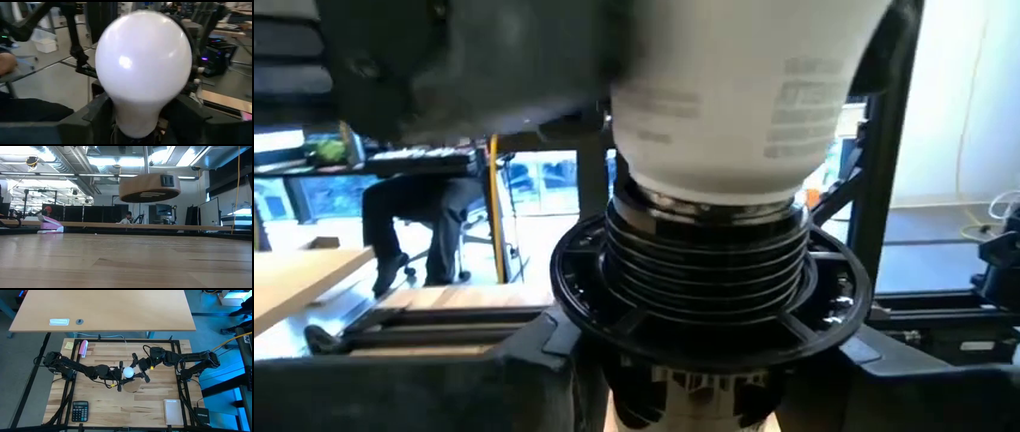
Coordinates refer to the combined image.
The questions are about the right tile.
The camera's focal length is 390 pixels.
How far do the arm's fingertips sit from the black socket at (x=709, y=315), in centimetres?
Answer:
About 4.4cm straight-line.
